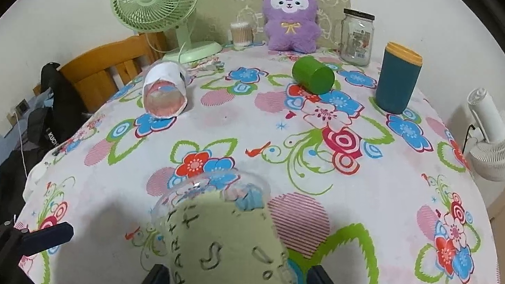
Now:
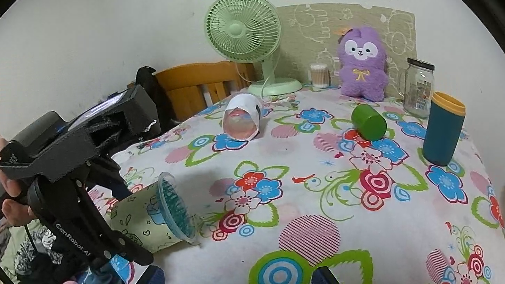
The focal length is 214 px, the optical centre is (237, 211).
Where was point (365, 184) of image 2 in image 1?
[332, 145]
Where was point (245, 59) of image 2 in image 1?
[158, 27]
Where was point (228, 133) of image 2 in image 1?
[151, 112]
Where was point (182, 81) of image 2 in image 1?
[89, 68]
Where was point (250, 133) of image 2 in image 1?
[177, 106]
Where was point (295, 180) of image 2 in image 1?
[249, 153]
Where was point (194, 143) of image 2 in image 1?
[112, 133]
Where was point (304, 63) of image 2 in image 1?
[223, 23]
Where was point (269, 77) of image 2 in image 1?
[185, 43]
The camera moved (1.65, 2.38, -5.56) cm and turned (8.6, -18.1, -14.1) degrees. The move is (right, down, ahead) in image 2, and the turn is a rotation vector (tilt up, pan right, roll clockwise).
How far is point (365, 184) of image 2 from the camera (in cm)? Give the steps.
Match in image 1: (332, 145)
Lens distortion: too large to triangulate
Depth ≈ 22.2 cm
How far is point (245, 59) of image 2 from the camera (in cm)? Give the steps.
Match in image 1: (158, 27)
Lens distortion: too large to triangulate
Depth ≈ 47.6 cm
